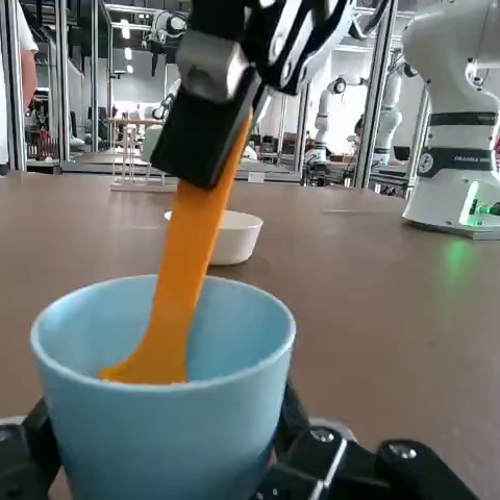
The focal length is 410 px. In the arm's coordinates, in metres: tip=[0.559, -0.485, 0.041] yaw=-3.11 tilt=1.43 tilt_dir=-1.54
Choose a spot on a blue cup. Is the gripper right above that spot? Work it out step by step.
Blue cup: at (167, 432)
Spot straight below the gripper: (178, 386)
Gap right in the image ≈ 0.001 m
Gap up in the image ≈ -0.061 m
Image right, in the arm's axes = (cos(yaw), sin(yaw)) = (cos(-3.11), sin(-3.11)) = (-1.000, -0.032)
Image up, in the arm's axes = (-sin(yaw), cos(yaw)) = (0.032, -1.000)
Move = gap right · image right + gap up · image up = 0.001 · (-1.000, -0.032) + (-0.061) · (0.032, -1.000) = (-0.003, 0.061) m
Target = tip + move = (0.559, -0.485) + (-0.003, 0.061) = (0.556, -0.424) m
Distance to move = √((-0.003)² + 0.061²) = 0.061 m
Lined up (within 0.02 m)? 0.061 ≥ 0.02, so no
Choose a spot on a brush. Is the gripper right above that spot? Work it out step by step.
Brush: at (178, 302)
Spot straight below the gripper: (178, 386)
Gap right in the image ≈ 0.000 m
Gap up in the image ≈ -0.007 m (measured in the arm's xy plane; from this camera angle, the point appears above the landing spot)
Image right, in the arm's axes = (cos(yaw), sin(yaw)) = (cos(-3.11), sin(-3.11)) = (-1.000, -0.032)
Image up, in the arm's axes = (-sin(yaw), cos(yaw)) = (0.032, -1.000)
Move = gap right · image right + gap up · image up = 0.000 · (-1.000, -0.032) + (-0.007) · (0.032, -1.000) = (0.000, 0.007) m
Target = tip + move = (0.559, -0.485) + (0.000, 0.007) = (0.559, -0.478) m
Distance to move = √(0.000² + 0.007²) = 0.007 m
Lined up (within 0.02 m)? 0.007 < 0.02, so yes
